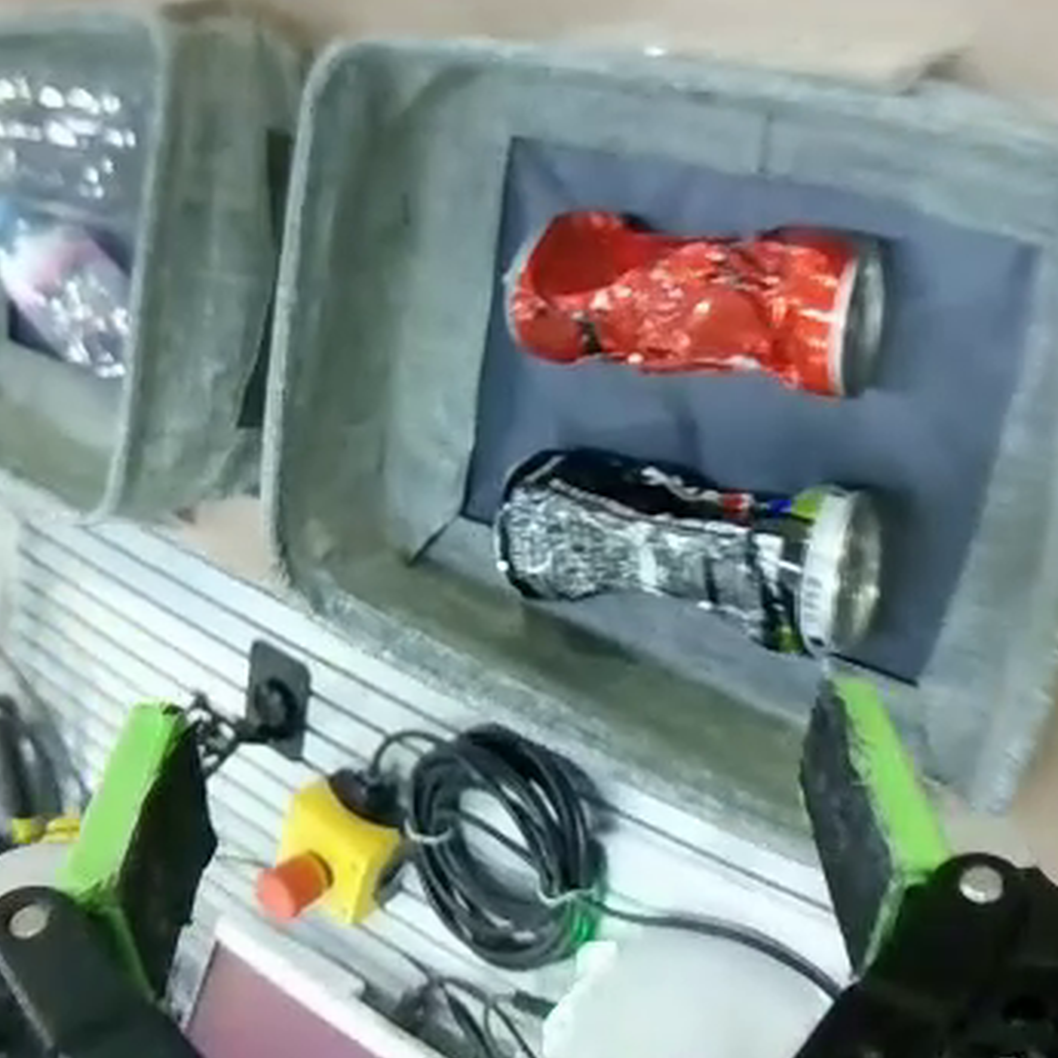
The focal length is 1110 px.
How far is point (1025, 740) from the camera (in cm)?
27.9
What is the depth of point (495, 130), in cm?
42.2
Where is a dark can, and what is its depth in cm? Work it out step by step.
Position in the image: (590, 522)
Endpoints: (495, 521), (880, 579)
Size in the image = √((880 − 495)² + (579 − 521)²) = 389 px
Physical size ≈ 13.7 cm
Depth = focal length × physical size / size in the image = 1110 × 13.7 / 389 = 39.1 cm
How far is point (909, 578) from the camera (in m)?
0.36
